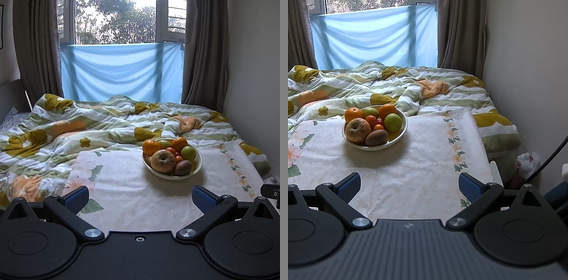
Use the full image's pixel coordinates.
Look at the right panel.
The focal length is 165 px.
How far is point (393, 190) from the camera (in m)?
0.36
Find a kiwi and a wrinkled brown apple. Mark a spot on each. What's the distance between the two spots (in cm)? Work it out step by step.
Kiwi: pixel (376, 138), depth ≈ 41.7 cm
Wrinkled brown apple: pixel (358, 130), depth ≈ 41.4 cm
Gap across the image ≈ 5.2 cm
Depth gap = 41.7 − 41.4 = 0.3 cm
Total distance = √(gap across the image² + depth gap²) = √(5.2² + 0.3²) = 5.2 cm
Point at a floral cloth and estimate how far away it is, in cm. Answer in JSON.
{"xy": [424, 167], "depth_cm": 40.4}
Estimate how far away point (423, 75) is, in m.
1.22
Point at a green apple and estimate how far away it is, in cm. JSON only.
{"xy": [393, 122], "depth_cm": 46.9}
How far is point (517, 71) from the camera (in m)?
0.81
